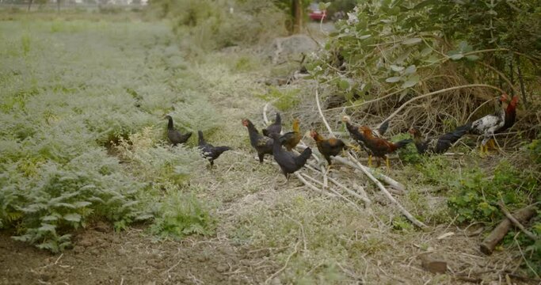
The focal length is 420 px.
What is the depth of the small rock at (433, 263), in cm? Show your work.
Endpoints: (420, 260), (447, 270)
Physical size ≈ 23.2 cm
Size in pixels = √((447 - 420)² + (270 - 260)²) = 29 px
Depth = focal length × physical size / size in pixels = 420 × 23.2 / 29 = 336.0 cm
